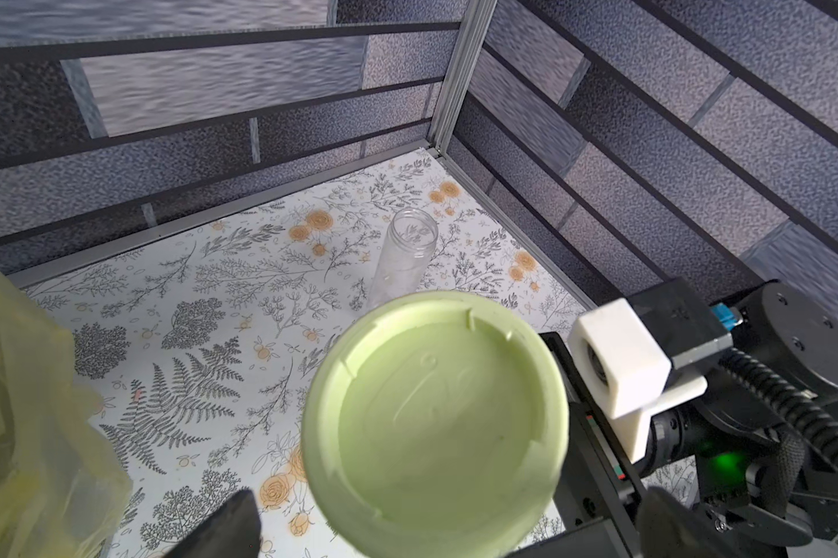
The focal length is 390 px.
Is the tall slim jar at (406,254) leftward or rightward of the gripper?
Answer: left
Estimate the distance between the camera and the tall slim jar at (406,254).
Answer: ~41.3 cm
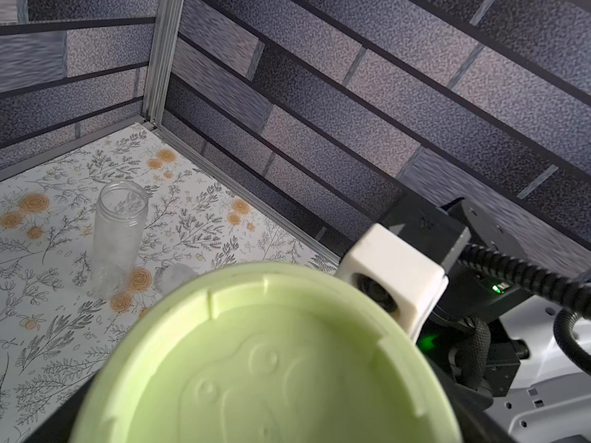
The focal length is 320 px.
Is the tall slim jar at (120,236) leftward or rightward of the gripper?
Answer: left
Estimate the distance between the camera and the tall slim jar at (120,236).
Answer: ~37.1 cm
